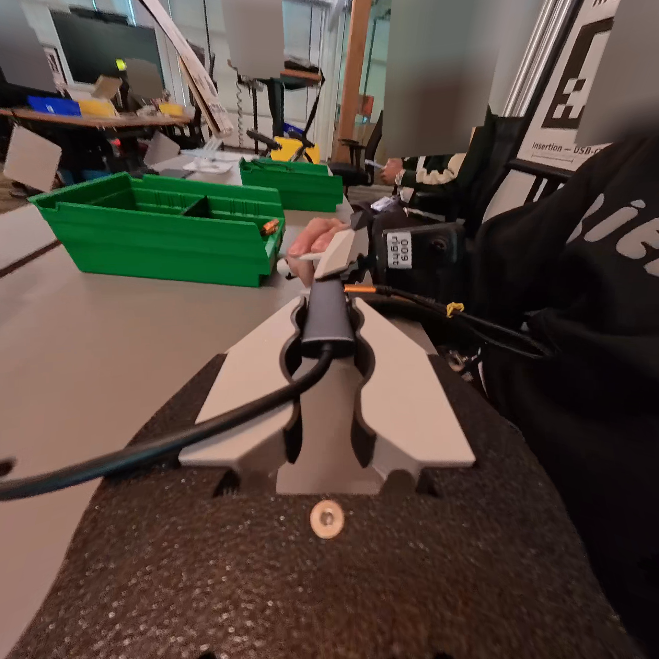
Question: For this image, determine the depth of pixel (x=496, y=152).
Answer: about 114.8 centimetres

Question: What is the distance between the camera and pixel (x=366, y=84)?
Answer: about 475.4 centimetres

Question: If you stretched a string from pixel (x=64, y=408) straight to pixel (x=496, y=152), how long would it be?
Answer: about 152.4 centimetres

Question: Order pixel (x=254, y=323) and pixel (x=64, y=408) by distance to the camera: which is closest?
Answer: pixel (x=64, y=408)

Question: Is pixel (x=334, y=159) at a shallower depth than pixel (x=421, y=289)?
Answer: no

